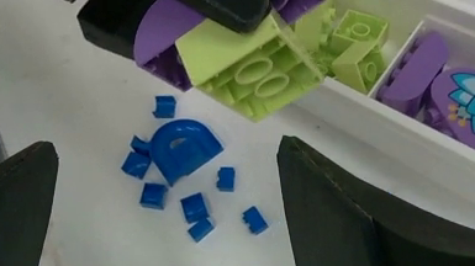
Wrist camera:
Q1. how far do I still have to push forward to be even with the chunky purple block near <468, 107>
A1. 9.7 cm

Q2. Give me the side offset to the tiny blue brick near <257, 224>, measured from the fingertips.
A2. 5.3 cm right

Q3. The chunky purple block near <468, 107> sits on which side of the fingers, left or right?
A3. Right

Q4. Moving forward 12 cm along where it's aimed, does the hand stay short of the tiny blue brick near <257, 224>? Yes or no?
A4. No

